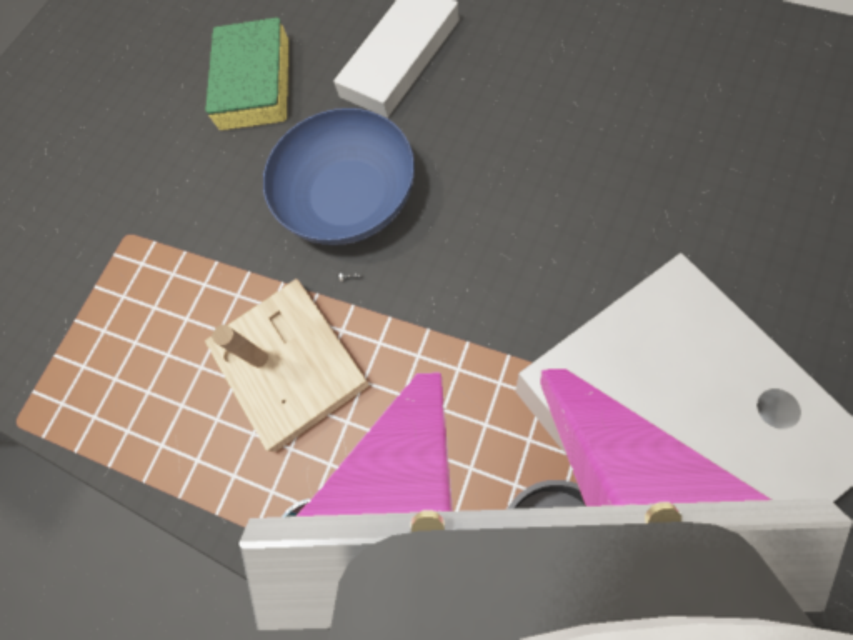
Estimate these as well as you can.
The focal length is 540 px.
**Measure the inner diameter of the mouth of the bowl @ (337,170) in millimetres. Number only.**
138

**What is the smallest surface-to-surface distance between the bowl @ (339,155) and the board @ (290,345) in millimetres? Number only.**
36

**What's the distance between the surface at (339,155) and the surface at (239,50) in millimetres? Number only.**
165

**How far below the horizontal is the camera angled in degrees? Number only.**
69

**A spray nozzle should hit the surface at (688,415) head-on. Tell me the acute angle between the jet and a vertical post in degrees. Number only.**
0

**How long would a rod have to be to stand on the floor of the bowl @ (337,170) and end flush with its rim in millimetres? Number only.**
35

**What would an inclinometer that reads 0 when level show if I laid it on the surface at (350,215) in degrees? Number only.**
2

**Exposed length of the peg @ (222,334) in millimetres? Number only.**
66

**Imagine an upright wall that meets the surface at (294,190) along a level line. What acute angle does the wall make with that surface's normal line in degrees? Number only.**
28

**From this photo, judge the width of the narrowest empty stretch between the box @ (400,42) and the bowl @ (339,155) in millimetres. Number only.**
26

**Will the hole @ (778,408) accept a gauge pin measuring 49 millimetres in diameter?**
no

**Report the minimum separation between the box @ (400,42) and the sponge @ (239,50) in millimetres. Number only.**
57

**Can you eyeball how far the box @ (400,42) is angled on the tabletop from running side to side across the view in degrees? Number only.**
58

